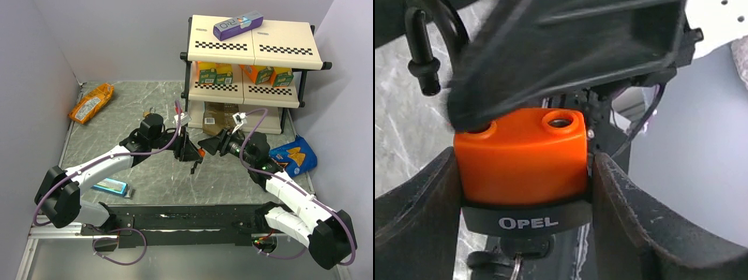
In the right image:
From this vantage point, how far off is pixel column 618, row 212? Answer: roughly 9.4cm
Tell me the distance from the camera to the padlock located at column 521, row 156. Answer: roughly 12.6cm
How far apart are pixel column 618, row 212 and the padlock located at column 521, row 156 in real space, point to point? Answer: roughly 4.2cm
Depth of pixel column 493, row 132 from the viewer? Answer: roughly 12.9cm
Please estimate how far pixel column 642, row 249 lies from pixel column 740, row 16. Answer: roughly 38.0cm
How far back from the lens is pixel column 642, row 249? Answer: roughly 7.1cm
How far off is pixel column 666, row 181 from whoever took this picture? Answer: roughly 56.4cm
